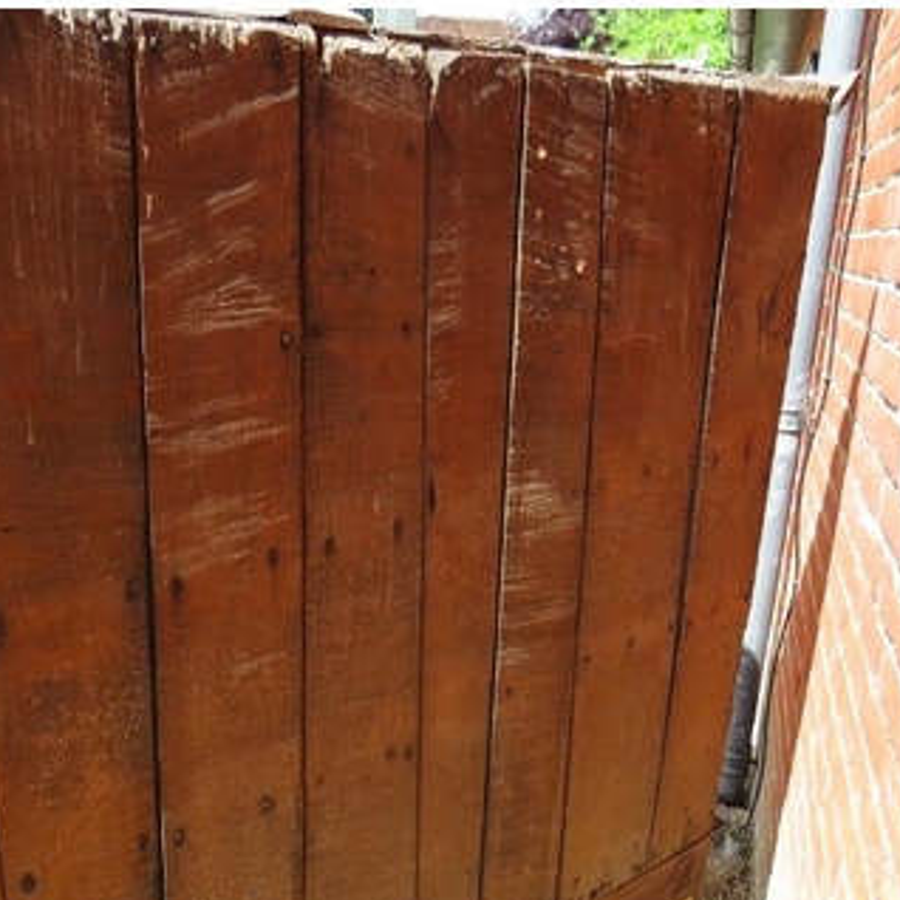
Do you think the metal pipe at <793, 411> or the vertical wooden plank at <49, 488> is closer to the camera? Pretty sure it's the vertical wooden plank.
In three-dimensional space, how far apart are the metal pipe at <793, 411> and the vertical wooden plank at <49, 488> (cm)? It's about 201.1 centimeters.
